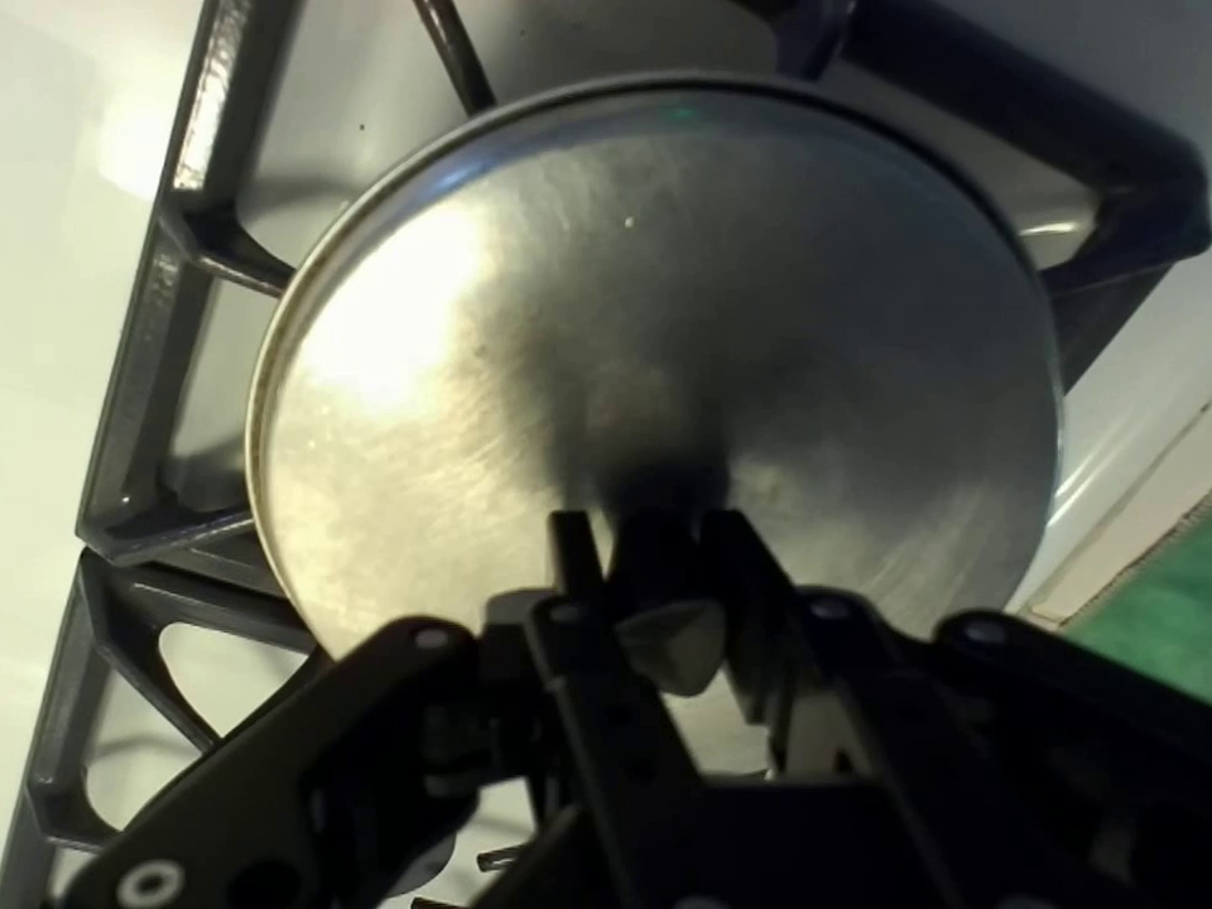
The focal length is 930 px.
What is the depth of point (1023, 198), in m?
0.250
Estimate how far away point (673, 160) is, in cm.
13.7
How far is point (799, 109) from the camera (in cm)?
13.7
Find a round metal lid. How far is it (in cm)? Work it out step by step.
Location: (672, 298)
Opposite edges: (257, 373), (1053, 345)
Size in the image = sqrt((1053 - 257)^2 + (373 - 345)^2) = 796 px
Actual size: about 13.4 cm
Distance = focal length * actual size / size in the image = 930 * 13.4 / 796 = 15.7 cm
